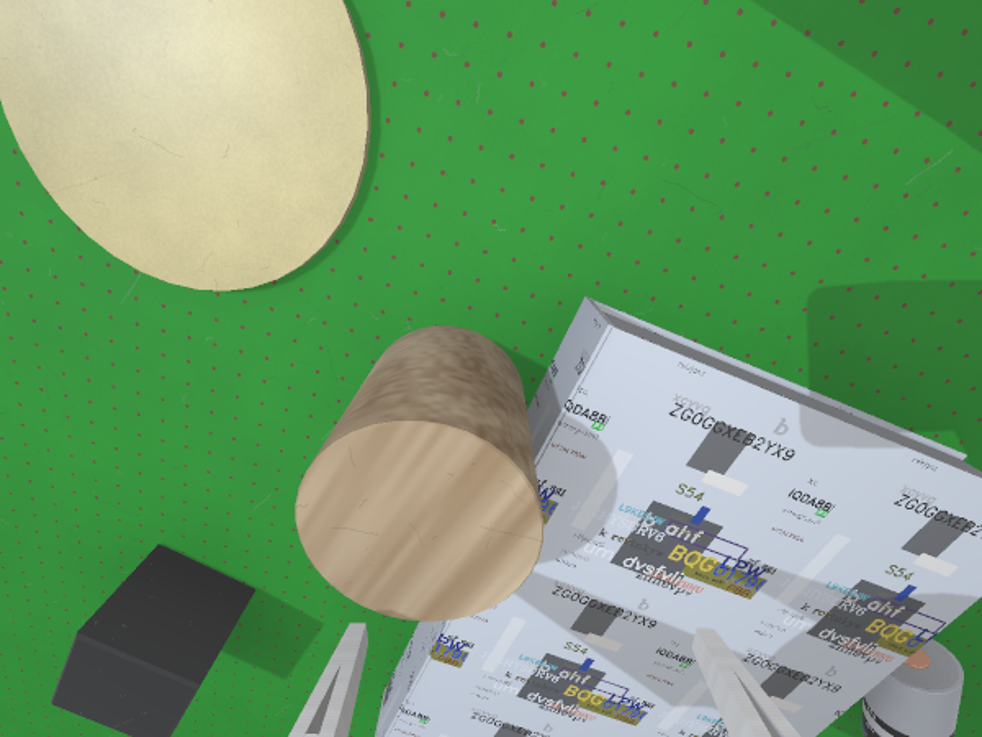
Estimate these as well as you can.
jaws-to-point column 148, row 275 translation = Left: 116 millimeters, up: 64 millimeters and forward: 73 millimeters.
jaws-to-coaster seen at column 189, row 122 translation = Left: 90 millimeters, up: 105 millimeters and forward: 68 millimeters.
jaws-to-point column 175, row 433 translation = Left: 121 millimeters, up: 7 millimeters and forward: 74 millimeters.
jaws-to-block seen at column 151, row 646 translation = Left: 122 millimeters, down: 56 millimeters and forward: 37 millimeters.
